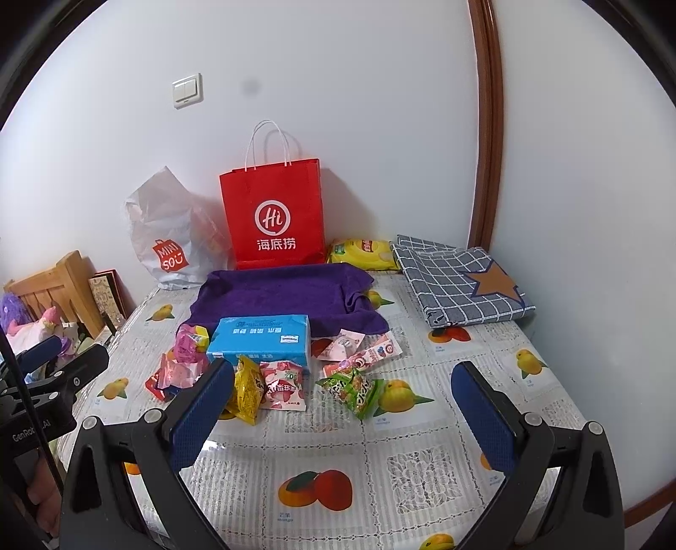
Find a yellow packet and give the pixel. (246, 391)
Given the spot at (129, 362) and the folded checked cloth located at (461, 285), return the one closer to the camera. The spot at (129, 362).
